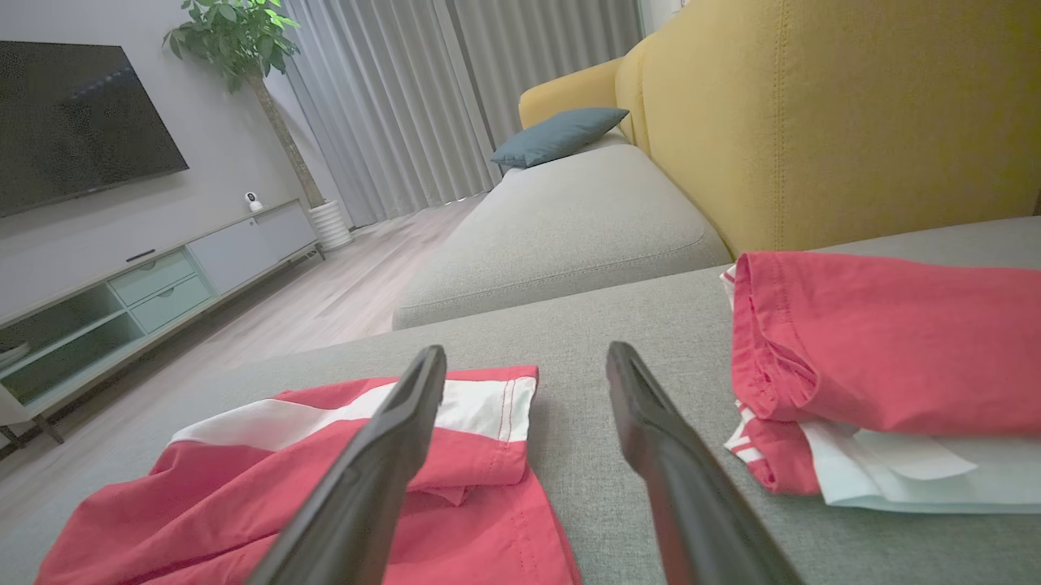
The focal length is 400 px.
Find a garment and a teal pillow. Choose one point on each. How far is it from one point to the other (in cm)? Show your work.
Garment: at (175, 526), depth ≈ 19.7 cm
Teal pillow: at (555, 139), depth ≈ 156.6 cm
Gap across the image ≈ 88.8 cm
Depth gap = 156.6 - 19.7 = 136.9 cm
Total distance = √(gap across the image² + depth gap²) = √(88.8² + 136.9²) = 163.2 cm
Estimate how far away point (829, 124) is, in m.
0.404
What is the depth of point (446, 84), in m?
3.380
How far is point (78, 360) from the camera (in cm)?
165.9
